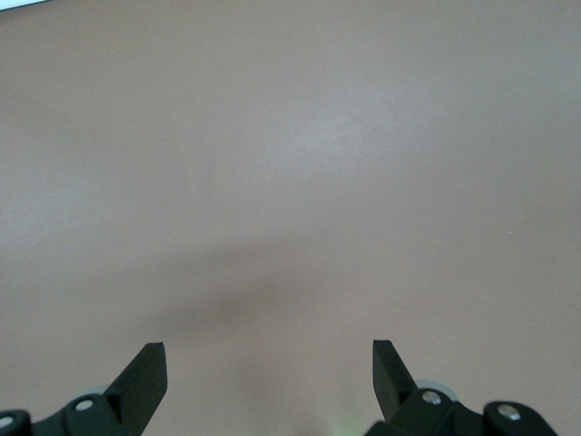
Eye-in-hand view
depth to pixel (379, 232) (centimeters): 66
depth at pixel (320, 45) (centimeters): 62
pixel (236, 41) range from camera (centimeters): 62
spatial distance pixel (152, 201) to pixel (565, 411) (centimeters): 92
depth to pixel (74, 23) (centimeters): 62
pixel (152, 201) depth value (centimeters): 66
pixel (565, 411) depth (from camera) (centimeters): 70
